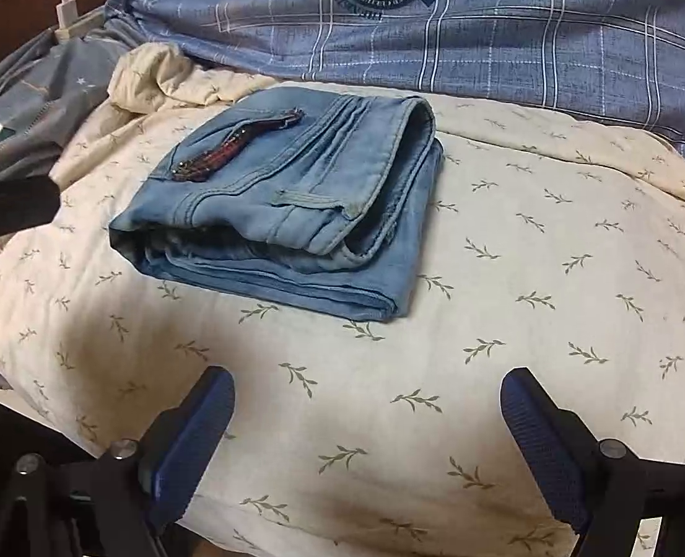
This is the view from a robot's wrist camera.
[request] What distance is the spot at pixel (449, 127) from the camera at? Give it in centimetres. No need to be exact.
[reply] Around 37 cm.
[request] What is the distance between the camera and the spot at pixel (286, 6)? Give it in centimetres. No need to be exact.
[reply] Close to 42 cm.
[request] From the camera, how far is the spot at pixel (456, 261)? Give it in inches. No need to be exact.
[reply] The camera is 10 in from the spot at pixel (456, 261).
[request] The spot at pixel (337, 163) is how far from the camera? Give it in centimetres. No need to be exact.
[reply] Close to 24 cm.
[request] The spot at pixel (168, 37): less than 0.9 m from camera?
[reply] yep
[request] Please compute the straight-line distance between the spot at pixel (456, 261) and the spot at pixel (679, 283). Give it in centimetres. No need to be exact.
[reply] The distance is about 21 cm.
